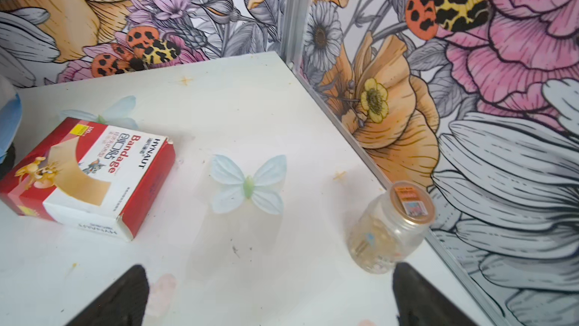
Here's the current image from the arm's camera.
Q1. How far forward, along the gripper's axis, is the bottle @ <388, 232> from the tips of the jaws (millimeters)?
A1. 95 millimeters

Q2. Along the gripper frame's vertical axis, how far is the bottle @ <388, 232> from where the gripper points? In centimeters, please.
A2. Down 8 centimeters

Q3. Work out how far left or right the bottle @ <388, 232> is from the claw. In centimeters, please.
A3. Right 10 centimeters

